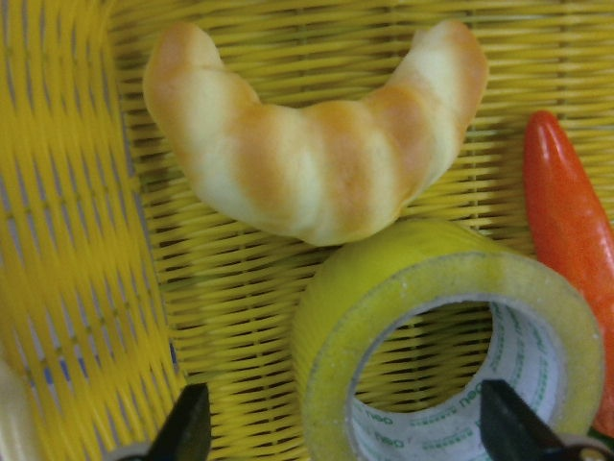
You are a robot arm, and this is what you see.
The estimated depth of the tape from the camera is 0.143 meters.
To point right at the tape, I need to shift 0.024 meters right and 0.048 meters up.
Measured from the fingertips, the croissant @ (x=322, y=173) is 0.079 meters away.
In the camera picture, the jaws need to travel toward the yellow basket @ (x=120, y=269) by going up.
The photo places the yellow basket at a depth of 0.165 meters.
The side offset from the fingertips to the yellow basket works out to 0.082 meters left.
